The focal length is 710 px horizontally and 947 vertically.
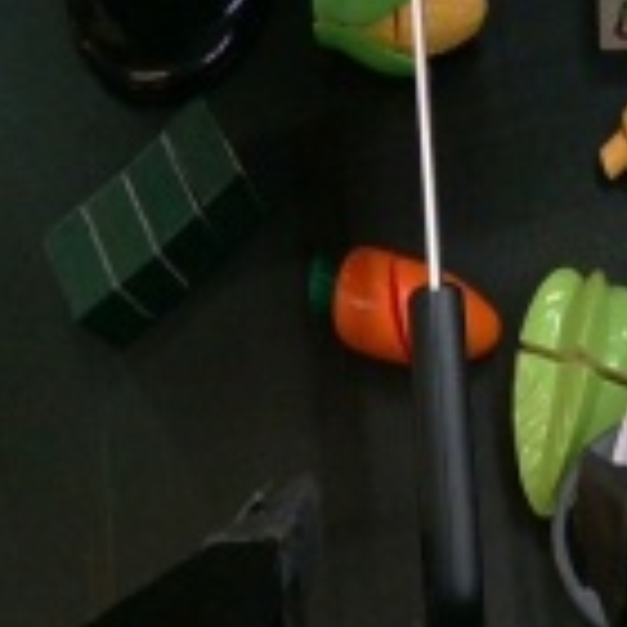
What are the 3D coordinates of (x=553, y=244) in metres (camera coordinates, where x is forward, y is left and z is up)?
(0.295, -0.103, 0.023)

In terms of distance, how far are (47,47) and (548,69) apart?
256mm

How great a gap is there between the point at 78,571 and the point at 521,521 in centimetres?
19.4

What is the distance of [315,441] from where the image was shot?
1.005ft

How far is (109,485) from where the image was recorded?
0.33 meters

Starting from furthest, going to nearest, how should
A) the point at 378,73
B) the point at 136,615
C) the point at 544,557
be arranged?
the point at 378,73, the point at 544,557, the point at 136,615

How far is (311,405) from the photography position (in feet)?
1.02

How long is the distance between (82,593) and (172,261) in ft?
0.38

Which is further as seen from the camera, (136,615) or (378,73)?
(378,73)

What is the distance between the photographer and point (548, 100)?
0.31 m

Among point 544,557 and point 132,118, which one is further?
point 132,118

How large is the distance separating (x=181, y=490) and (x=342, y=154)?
5.38 inches

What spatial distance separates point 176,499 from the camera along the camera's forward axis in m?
0.32

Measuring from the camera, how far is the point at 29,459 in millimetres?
339

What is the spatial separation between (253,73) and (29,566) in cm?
20.1

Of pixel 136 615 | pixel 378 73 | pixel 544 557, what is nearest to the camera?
pixel 136 615

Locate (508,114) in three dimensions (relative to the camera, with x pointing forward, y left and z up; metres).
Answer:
(0.315, -0.088, 0.067)

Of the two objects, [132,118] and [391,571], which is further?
[132,118]

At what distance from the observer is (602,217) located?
0.29 metres

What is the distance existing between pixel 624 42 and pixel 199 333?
0.694 feet

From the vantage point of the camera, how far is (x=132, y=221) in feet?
1.04

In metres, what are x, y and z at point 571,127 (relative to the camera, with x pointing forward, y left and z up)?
(0.306, -0.114, 0.062)

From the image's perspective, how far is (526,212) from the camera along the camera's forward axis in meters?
0.30
